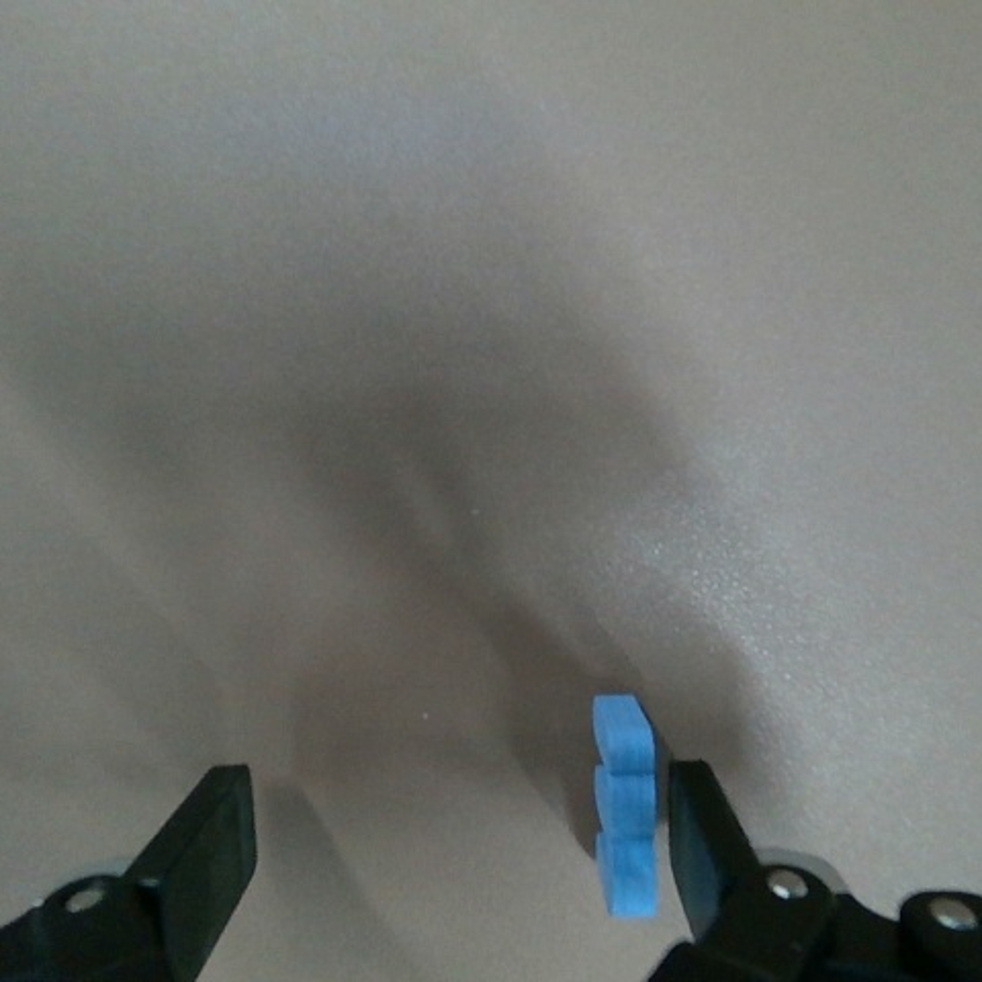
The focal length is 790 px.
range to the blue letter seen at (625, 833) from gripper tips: 4.3 cm
